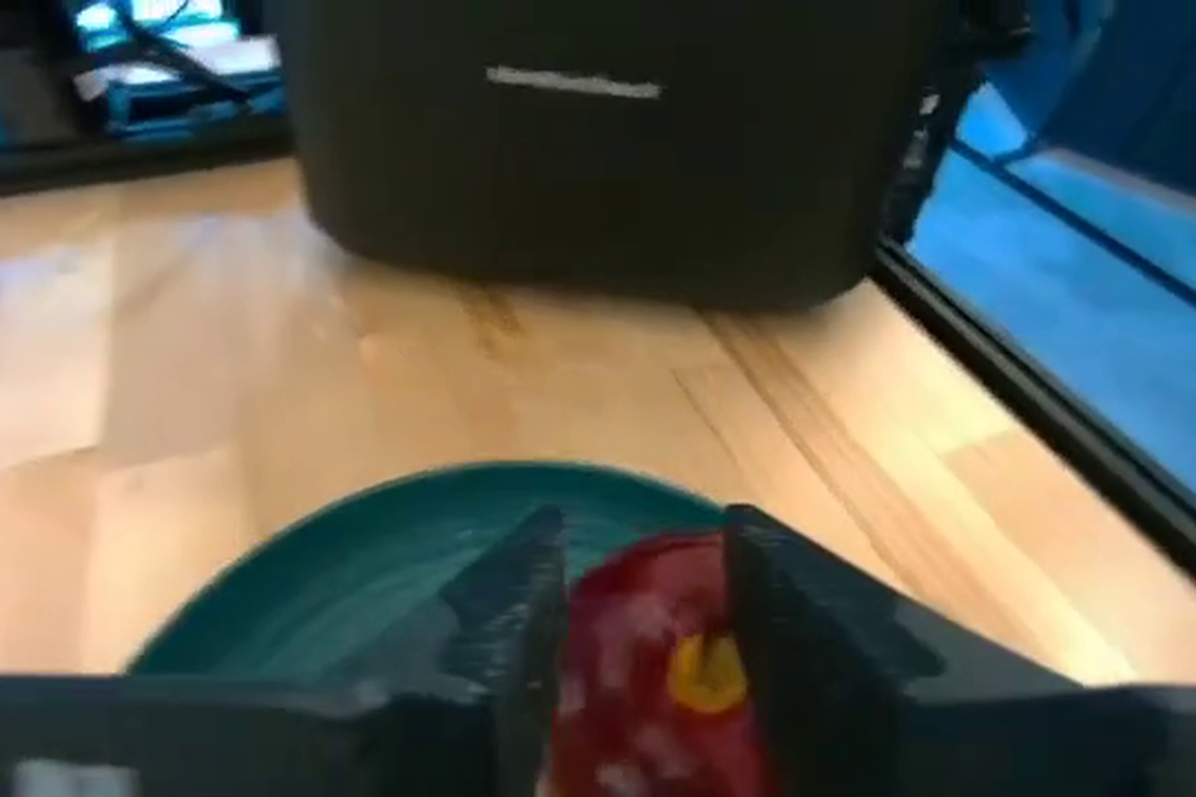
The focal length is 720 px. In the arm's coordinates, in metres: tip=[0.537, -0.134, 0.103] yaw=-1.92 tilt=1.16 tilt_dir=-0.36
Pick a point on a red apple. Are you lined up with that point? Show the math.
Red apple: at (636, 651)
Spot straight below the gripper: (632, 595)
Offset right in the image: about 0.000 m
Offset up in the image: about -0.009 m
Image right, in the arm's axes = (cos(yaw), sin(yaw)) = (cos(-1.92), sin(-1.92)) = (-0.342, -0.940)
Image up, in the arm's axes = (-sin(yaw), cos(yaw)) = (0.940, -0.342)
Move = offset right * image right + offset up * image up = 0.000 * (-0.342, -0.940) + (-0.009) * (0.940, -0.342) = (-0.008, 0.003) m
New position = tip + move = (0.537, -0.134) + (-0.008, 0.003) = (0.529, -0.131) m
Distance to move = sqrt((-0.008)^2 + 0.003^2) = 0.009 m
Lined up (within 0.02 m)? 0.009 < 0.02, so yes
